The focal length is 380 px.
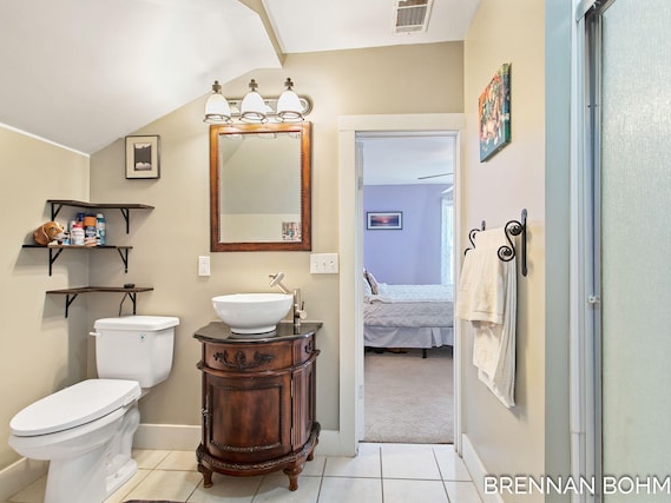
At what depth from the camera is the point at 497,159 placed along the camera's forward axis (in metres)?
1.69

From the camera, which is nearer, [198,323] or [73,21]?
[73,21]

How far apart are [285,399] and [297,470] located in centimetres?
36

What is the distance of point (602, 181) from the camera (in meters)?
1.20

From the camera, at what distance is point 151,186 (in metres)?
2.35

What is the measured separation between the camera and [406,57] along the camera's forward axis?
225cm

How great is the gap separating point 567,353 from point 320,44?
201 cm

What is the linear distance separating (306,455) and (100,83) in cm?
214

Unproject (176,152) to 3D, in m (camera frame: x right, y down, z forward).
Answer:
(-0.97, -0.61, 2.34)

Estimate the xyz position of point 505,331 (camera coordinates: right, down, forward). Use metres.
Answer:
(0.65, 0.31, 1.46)

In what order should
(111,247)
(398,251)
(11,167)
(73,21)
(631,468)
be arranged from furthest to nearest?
(398,251) → (111,247) → (11,167) → (73,21) → (631,468)

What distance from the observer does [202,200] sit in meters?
2.32

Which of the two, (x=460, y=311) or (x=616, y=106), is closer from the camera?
(x=616, y=106)

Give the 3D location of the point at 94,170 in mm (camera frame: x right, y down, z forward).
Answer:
(-1493, -505, 2369)

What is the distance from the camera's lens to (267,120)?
228 centimetres

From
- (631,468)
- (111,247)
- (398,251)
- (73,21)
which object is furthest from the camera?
(398,251)

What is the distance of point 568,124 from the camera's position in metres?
1.25

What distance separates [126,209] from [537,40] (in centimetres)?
225

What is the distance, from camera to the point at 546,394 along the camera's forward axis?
1.24m

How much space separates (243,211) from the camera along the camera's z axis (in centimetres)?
231

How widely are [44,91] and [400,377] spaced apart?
333 cm

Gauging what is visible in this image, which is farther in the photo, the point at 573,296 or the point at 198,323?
the point at 198,323

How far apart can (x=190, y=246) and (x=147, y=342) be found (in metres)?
0.59
